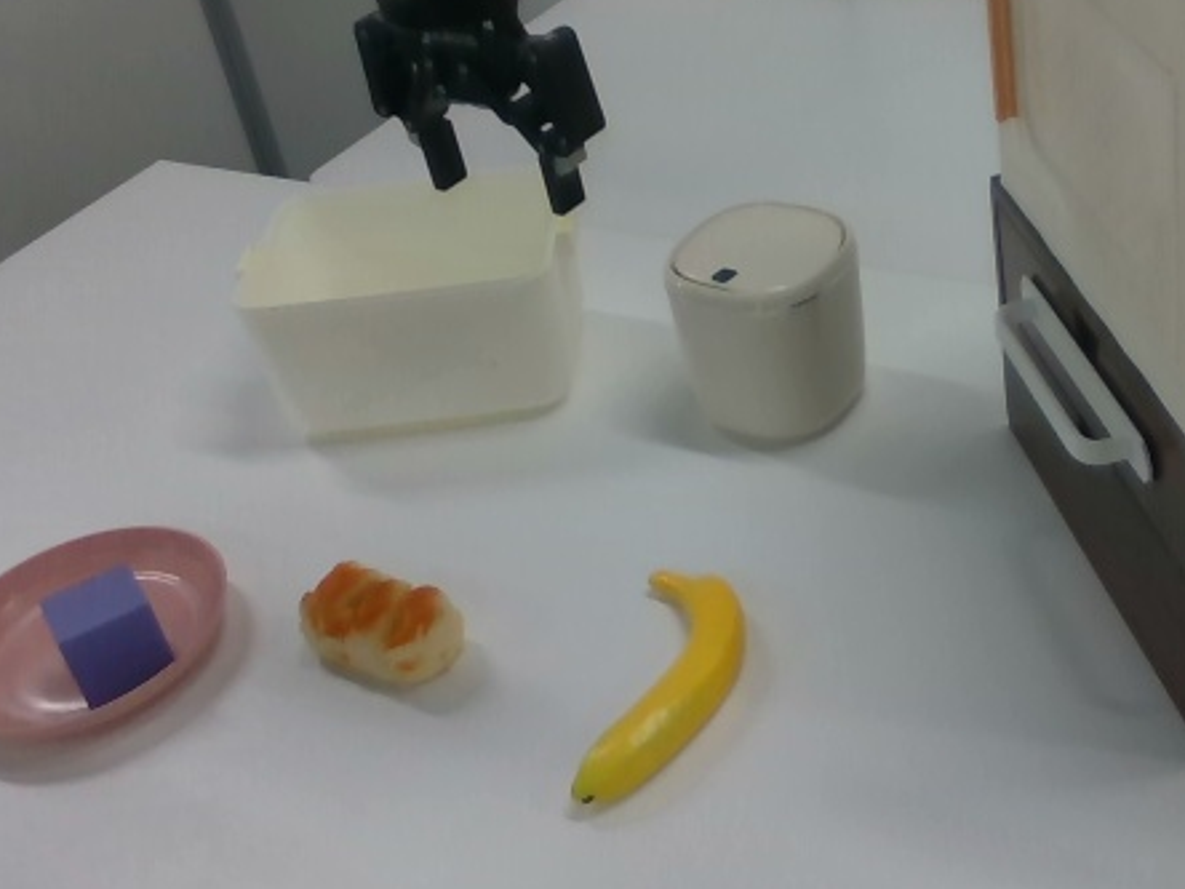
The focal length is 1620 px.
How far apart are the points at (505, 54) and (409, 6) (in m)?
0.053
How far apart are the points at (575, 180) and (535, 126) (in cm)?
3.8
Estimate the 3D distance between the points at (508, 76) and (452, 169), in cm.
10.7
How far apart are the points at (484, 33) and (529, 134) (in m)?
0.057
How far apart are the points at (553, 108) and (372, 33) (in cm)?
12.8
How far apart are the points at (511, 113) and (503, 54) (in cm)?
3.1
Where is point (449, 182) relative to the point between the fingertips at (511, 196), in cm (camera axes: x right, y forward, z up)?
-3.9, 1.9, 0.9
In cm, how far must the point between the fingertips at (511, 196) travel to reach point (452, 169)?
4.5
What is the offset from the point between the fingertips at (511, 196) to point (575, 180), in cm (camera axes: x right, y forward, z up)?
4.2, -4.2, 0.5
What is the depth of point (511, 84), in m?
0.852
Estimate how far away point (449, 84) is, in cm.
87.1
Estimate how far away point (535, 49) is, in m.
0.817
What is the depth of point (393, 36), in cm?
88.7
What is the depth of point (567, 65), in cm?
83.1
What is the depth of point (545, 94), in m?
0.831
